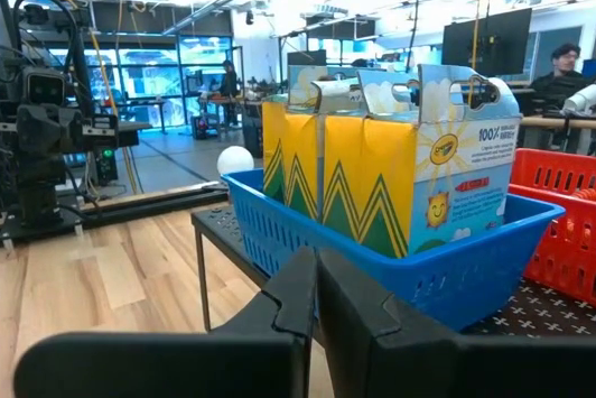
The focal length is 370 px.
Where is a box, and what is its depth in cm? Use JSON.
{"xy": [418, 160], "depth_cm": 12.7}
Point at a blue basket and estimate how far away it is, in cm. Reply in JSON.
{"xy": [458, 279], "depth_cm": 13.7}
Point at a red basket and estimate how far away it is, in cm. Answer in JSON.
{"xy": [587, 262], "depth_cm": 17.8}
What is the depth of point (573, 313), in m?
0.18
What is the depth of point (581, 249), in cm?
17.8
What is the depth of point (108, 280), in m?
0.50
